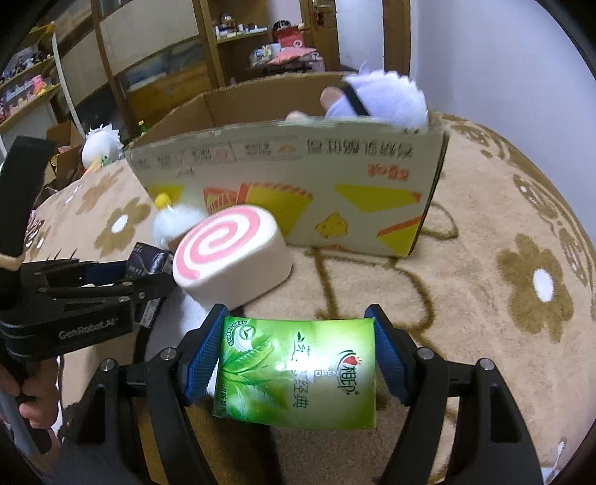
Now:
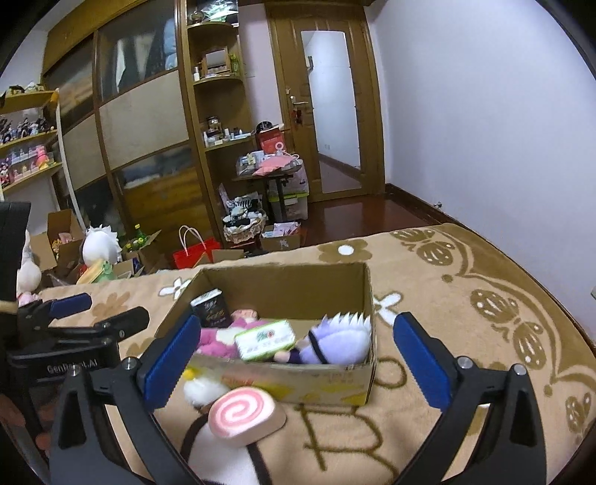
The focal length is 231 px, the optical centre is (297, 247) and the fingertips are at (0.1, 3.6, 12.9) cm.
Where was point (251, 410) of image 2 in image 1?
[239, 234]
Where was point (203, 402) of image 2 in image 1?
[174, 234]
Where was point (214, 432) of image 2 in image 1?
[177, 277]
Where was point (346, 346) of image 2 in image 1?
[399, 101]
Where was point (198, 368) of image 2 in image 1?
[175, 187]
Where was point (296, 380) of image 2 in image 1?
[318, 167]
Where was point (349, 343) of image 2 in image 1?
[403, 98]
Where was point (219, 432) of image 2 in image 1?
[185, 277]
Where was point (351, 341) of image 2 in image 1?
[404, 97]
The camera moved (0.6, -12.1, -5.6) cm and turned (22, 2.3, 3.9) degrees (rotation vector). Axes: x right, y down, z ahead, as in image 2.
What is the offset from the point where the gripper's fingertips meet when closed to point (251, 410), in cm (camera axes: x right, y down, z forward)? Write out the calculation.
In image 1: (239, 234)
Lens distortion: too large to triangulate
Depth: about 19.2 cm
Right of the camera: about -4.8 cm
Down from the camera: about 17.0 cm
From the fingertips = (right, down, depth) - fingertips = (-4.8, 17.0, 19.2) - (0.1, 3.6, 12.9) = (-4.9, 13.4, 6.3) cm
Would closing now pinch that exact spot? no
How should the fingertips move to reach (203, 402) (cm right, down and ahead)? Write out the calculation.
In image 1: (174, 234)
Lens distortion: too large to triangulate
Depth: about 20.5 cm
Right of the camera: about -10.8 cm
Down from the camera: about 17.8 cm
From the fingertips = (right, down, depth) - fingertips = (-10.8, 17.8, 20.5) - (0.1, 3.6, 12.9) = (-10.9, 14.2, 7.6) cm
Would closing now pinch that exact spot? no
